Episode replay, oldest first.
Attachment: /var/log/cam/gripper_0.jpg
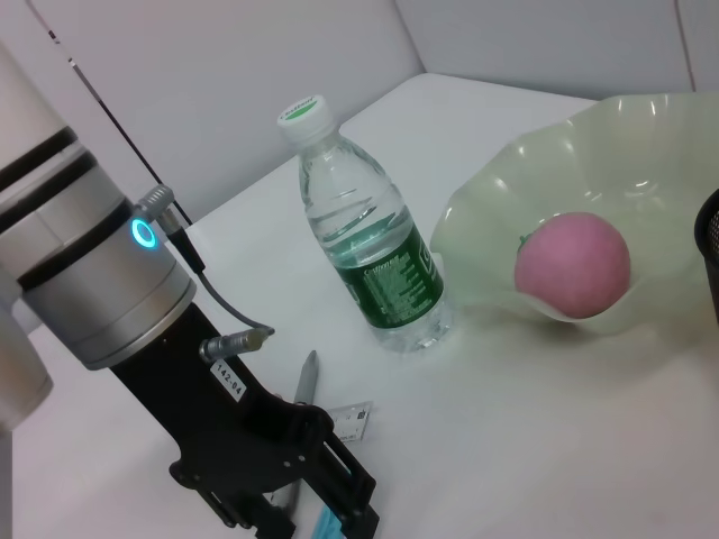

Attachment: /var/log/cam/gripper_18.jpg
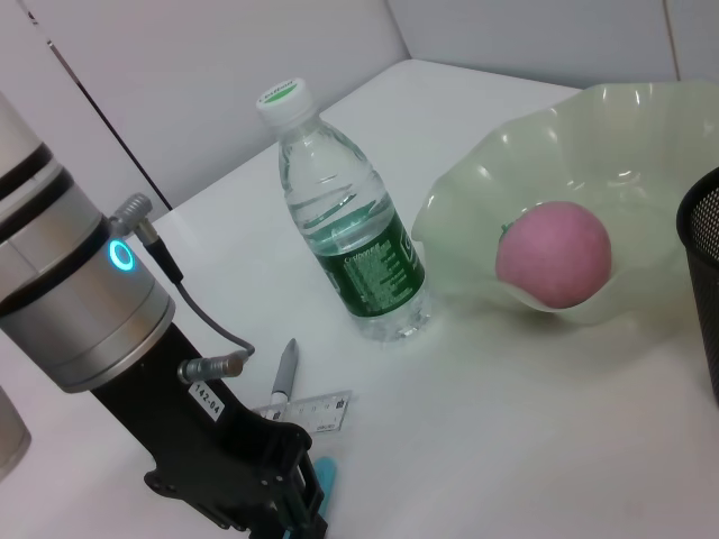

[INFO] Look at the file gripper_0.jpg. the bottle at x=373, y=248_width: 59 mm
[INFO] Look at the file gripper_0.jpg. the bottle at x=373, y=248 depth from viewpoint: 411 mm
